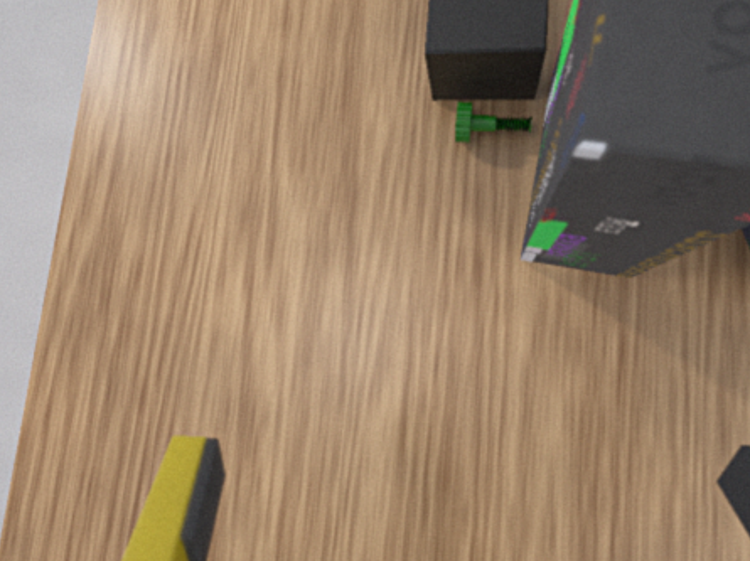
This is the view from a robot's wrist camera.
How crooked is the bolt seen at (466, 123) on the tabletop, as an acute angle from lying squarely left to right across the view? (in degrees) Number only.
7
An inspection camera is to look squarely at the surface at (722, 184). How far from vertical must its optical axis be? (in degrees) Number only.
90
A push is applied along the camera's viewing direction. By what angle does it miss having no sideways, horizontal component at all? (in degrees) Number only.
12
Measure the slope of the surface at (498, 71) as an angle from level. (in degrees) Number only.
90
